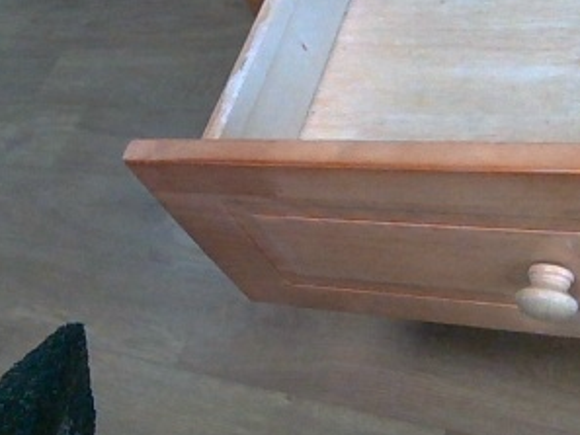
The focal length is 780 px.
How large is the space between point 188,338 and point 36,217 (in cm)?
32.5

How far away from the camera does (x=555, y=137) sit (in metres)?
0.401

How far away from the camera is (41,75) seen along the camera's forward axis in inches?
47.08

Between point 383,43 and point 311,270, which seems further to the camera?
point 383,43

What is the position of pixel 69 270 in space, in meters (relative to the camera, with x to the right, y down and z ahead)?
(-0.259, 0.061, 0.934)

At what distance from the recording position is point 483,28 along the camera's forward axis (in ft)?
1.509

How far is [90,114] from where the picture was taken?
1.092 meters

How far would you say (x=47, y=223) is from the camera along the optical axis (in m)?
0.997

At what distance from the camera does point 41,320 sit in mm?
906

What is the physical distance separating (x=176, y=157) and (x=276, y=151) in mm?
50

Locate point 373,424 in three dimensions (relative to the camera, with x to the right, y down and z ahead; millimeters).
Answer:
(73, 178, 679)

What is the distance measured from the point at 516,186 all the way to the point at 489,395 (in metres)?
0.414

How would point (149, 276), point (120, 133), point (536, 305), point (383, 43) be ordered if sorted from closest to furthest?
point (536, 305), point (383, 43), point (149, 276), point (120, 133)

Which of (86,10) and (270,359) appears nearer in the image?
(270,359)

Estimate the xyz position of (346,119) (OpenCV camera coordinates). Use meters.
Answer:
(0.034, -0.059, 0.464)

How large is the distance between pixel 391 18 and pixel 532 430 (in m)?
0.350

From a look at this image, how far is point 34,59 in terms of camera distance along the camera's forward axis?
123.0cm

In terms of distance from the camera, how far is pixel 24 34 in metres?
1.285

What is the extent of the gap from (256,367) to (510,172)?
0.521m

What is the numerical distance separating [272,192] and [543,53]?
196 millimetres

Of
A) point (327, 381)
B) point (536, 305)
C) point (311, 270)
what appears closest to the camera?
point (536, 305)

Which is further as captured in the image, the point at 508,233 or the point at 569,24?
the point at 569,24

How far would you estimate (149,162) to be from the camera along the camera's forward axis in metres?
0.354
